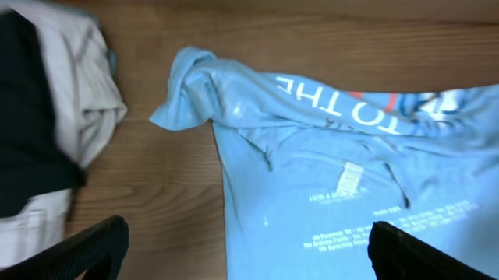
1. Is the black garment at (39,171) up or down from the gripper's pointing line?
down
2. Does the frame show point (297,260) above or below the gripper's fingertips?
below
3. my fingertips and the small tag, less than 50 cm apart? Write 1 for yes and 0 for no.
1
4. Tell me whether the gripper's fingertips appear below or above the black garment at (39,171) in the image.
below
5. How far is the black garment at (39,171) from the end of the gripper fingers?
around 22.3 cm
